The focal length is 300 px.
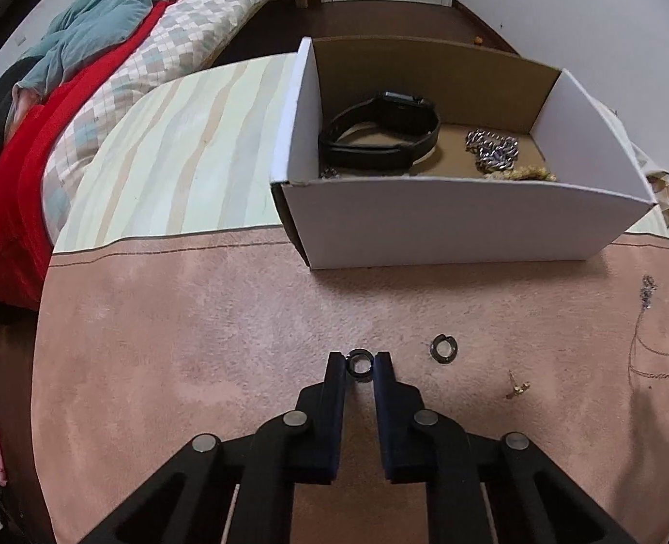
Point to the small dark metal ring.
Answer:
(359, 366)

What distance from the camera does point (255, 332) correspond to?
142 millimetres

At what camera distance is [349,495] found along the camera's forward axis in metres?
0.108

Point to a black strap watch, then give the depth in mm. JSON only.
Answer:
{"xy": [383, 132], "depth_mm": 187}

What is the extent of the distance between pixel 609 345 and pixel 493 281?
0.094 metres

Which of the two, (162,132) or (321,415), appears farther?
(162,132)

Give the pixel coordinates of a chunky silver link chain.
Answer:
(492, 147)

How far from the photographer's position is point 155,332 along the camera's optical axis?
0.145 metres

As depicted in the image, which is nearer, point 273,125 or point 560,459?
point 560,459

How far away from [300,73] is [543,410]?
20.5cm

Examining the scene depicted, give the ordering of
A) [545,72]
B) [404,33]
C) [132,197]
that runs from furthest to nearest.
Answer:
[404,33] → [132,197] → [545,72]

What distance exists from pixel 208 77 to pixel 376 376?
12.97 inches

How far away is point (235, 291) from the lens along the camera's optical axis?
0.496 ft

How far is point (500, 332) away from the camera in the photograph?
0.430 ft

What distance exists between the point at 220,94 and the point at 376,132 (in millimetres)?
162

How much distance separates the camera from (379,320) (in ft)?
0.457

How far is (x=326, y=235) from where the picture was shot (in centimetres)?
11.9

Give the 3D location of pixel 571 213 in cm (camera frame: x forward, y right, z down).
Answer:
(9.7, 10.2, -2.7)

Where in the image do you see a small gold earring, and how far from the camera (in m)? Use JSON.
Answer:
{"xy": [517, 386], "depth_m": 0.119}

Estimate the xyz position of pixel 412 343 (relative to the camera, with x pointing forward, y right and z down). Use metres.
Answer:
(0.134, 0.036, 0.034)

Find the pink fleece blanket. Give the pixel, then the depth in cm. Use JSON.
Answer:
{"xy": [209, 341], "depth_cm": 14.1}

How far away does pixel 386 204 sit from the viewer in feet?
0.321
